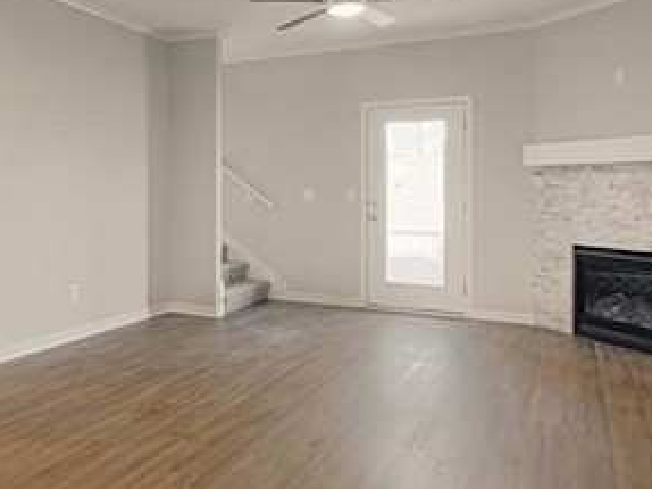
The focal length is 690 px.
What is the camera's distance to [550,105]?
664 centimetres

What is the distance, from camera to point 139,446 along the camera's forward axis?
132 inches

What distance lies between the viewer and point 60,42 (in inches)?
199

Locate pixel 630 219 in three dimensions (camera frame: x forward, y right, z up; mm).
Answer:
(6021, 2294, 224)

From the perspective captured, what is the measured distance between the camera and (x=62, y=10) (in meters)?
5.07

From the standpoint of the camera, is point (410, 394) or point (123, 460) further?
point (410, 394)

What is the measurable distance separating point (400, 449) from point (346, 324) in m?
3.04

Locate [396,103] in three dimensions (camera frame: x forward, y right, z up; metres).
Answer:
(7.32, 0.67, 1.47)

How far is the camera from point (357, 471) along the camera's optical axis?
3.28 metres

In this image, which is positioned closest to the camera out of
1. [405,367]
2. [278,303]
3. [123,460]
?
[123,460]

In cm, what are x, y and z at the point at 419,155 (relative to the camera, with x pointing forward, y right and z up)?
(732, 89, 92)

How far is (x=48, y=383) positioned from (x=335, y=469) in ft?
6.69

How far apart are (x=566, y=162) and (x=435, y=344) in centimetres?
191

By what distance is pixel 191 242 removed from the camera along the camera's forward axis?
6735mm

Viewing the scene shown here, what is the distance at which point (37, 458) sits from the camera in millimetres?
3107

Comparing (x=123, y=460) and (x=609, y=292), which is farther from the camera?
(x=609, y=292)

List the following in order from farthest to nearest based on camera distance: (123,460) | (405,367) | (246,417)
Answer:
1. (405,367)
2. (246,417)
3. (123,460)

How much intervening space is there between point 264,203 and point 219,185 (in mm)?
1303

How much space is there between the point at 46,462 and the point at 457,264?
4.93 metres

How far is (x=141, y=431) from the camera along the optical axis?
11.7 feet

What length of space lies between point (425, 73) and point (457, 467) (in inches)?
184

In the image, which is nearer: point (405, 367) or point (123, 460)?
point (123, 460)

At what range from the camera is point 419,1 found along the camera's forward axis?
5814 mm
